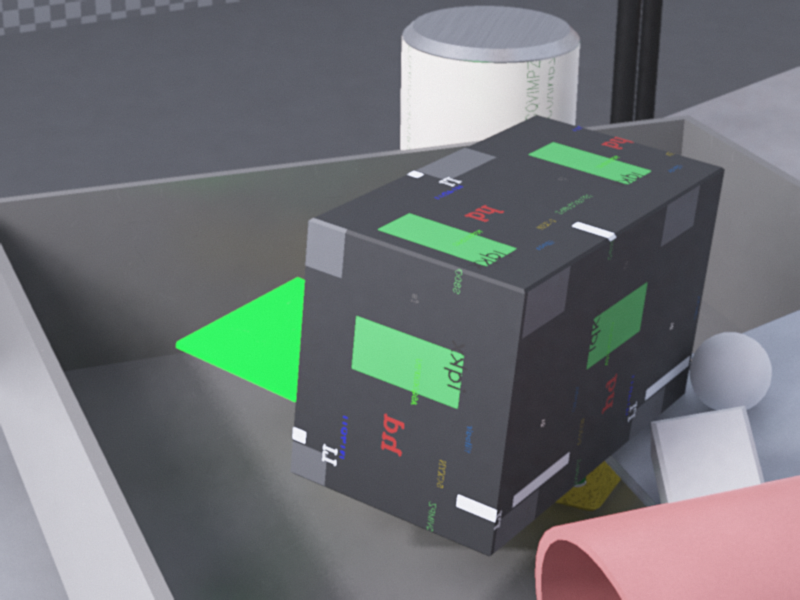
Prompt: Say the depth of the ball at (730, 371). Report lengths in meters.
Response: 0.531

Prompt: Is the distance from the camera to the spot at (626, 496) greater than the distance to the box at (499, 324)? Answer yes or no.
Response: yes

Prompt: What's the camera's distance to the block at (704, 454) (meters)?
Response: 0.488

Prompt: From the camera, how far is the spot at (780, 241) (meters)?
Response: 0.677

Prompt: Determine whether the spot at (126, 193) or the spot at (58, 541) is closer to the camera.
Response: spot at (58, 541)

Prompt: Please tell me the depth of the spot at (797, 466) as seen from the camera. Report lengths in meters.
Response: 0.522

Prompt: Which one is closer up, the spot at (466, 436) or the spot at (183, 369)?
Response: spot at (466, 436)

